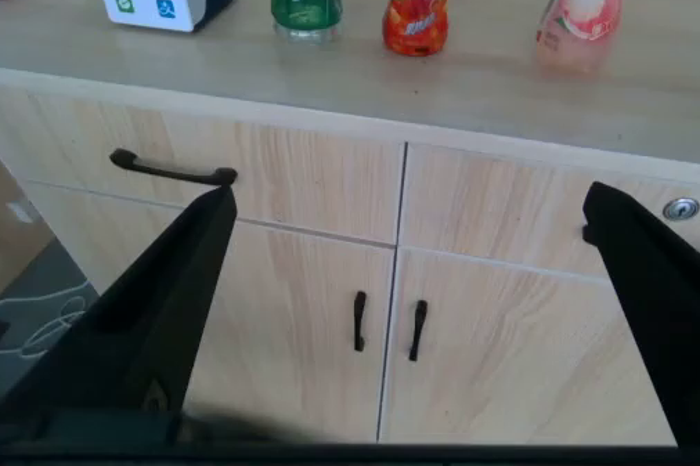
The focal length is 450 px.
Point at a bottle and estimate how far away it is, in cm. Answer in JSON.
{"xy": [417, 21], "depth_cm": 38.0}
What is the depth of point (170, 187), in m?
0.425
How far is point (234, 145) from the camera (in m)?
0.376
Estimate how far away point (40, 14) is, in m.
0.463
